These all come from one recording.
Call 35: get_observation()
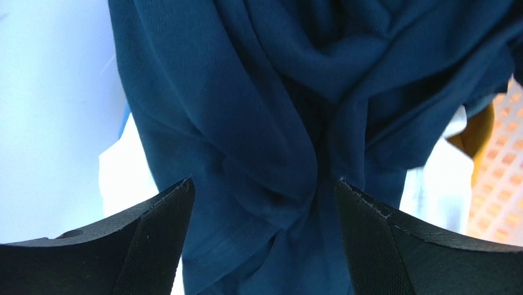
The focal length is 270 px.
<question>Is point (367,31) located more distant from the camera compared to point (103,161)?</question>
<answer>No</answer>
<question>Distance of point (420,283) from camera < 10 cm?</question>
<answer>Yes</answer>
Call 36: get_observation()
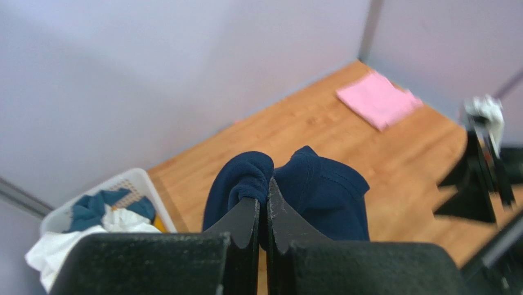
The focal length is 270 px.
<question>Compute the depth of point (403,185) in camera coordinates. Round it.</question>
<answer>73 cm</answer>
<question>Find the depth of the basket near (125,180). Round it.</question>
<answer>70 cm</answer>
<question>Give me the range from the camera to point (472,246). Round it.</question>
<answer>63 cm</answer>
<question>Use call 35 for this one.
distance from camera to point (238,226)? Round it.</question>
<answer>16 cm</answer>
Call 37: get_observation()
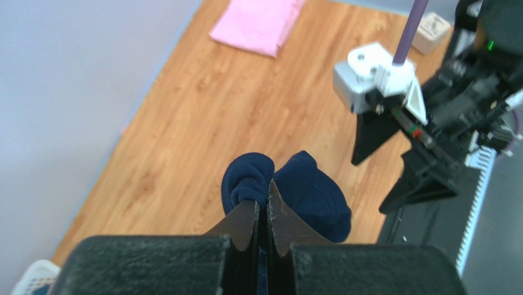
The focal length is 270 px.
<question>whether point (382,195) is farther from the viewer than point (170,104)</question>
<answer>No</answer>
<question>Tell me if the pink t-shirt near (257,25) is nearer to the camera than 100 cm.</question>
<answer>Yes</answer>
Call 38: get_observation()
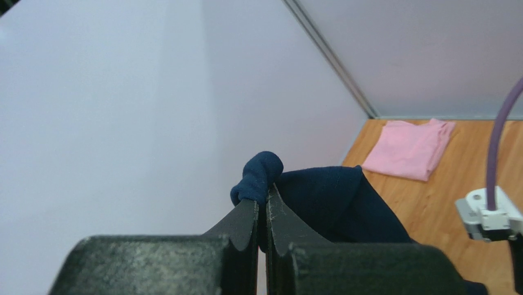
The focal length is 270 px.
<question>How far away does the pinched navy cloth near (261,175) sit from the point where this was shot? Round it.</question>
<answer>13 cm</answer>
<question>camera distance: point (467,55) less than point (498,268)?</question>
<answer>No</answer>
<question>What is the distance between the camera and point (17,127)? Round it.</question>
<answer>51 cm</answer>
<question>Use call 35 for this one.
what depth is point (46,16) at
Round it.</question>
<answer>17 cm</answer>
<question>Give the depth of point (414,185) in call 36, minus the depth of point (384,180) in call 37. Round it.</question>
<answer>16 cm</answer>
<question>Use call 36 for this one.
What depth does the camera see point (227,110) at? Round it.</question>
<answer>87 cm</answer>
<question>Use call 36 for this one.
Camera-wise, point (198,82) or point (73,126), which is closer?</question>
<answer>Point (73,126)</answer>
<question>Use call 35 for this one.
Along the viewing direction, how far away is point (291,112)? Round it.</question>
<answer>14 cm</answer>
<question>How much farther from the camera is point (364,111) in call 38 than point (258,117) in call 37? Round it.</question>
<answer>36 cm</answer>
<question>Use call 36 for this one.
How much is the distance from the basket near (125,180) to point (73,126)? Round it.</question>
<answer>18 cm</answer>
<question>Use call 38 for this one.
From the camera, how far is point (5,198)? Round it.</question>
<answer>51 cm</answer>
